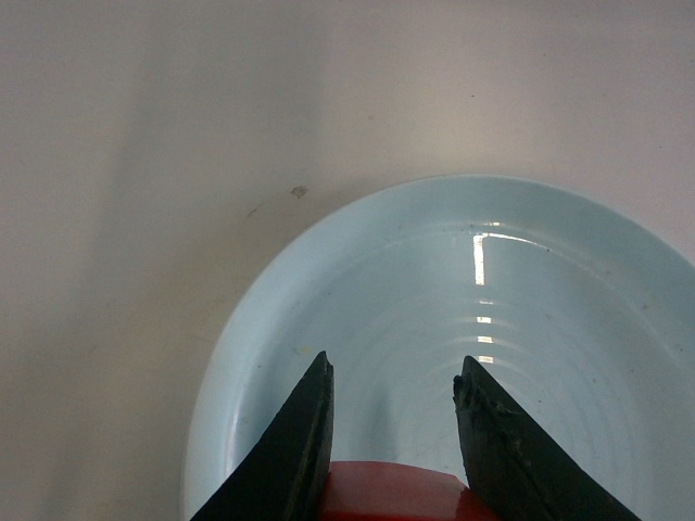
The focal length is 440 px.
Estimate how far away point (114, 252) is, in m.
0.16
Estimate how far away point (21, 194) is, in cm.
17.1
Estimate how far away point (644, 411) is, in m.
0.14
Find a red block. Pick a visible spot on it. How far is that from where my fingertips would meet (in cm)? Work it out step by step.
Where the fingertips would meet: pixel (391, 367), depth: about 10.1 cm
Red block: pixel (392, 495), depth: about 7.4 cm
Forward = object depth - fingertip depth = 7.4 - 10.1 = -2.7 cm
Right of the fingertips: about -0.2 cm
Down from the fingertips: about 1.6 cm
Distance = sqrt(forward^2 + right^2 + down^2) = sqrt((-2.7)^2 + (-0.2)^2 + 1.6^2) = 3.1 cm
